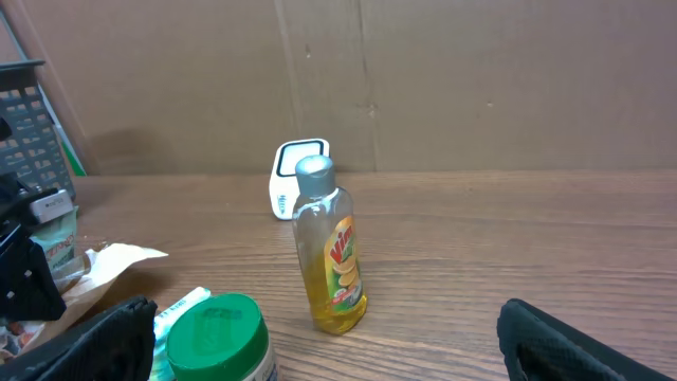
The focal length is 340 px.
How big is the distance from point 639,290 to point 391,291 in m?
0.227

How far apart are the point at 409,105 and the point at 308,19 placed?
0.727ft

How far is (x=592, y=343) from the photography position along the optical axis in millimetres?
68

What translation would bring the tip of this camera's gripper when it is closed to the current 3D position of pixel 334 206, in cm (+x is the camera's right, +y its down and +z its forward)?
(0.0, -2.0, 18.3)

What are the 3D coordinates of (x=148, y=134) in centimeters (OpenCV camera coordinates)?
(-44.7, -12.9, 81.5)

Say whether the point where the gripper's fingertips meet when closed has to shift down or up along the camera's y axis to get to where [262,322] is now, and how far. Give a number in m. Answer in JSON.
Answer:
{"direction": "down", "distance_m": 0.059}

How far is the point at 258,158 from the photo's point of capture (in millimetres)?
733

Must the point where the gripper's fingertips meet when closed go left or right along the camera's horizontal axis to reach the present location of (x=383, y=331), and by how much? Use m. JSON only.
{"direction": "right", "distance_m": 0.044}

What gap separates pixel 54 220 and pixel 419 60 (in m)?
0.520

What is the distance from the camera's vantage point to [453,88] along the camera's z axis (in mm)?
547

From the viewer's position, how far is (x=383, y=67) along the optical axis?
565 millimetres

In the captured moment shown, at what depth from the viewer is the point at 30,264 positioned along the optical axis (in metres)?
0.296

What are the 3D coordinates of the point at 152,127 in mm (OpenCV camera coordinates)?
(-428, -143, 799)

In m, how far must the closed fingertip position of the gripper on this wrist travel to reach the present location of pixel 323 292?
0.213

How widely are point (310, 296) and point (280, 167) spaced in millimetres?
270

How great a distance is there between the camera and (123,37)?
28.06 inches

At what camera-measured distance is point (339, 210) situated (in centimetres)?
27.9

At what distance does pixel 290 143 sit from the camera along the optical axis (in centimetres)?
57.5

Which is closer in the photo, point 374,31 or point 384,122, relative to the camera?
point 374,31

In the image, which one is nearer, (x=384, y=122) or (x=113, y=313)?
(x=113, y=313)

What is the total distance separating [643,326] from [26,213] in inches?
21.71

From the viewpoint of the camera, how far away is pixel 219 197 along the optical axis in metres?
0.651

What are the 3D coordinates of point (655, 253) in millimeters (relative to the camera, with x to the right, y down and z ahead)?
(331, 67, 352)

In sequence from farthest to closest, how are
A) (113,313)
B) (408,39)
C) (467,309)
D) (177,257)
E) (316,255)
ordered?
(408,39)
(177,257)
(467,309)
(316,255)
(113,313)

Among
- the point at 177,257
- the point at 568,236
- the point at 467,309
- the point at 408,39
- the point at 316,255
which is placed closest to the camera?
the point at 316,255

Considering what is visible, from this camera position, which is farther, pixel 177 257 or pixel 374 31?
pixel 374 31

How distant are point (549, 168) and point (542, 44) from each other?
0.194m
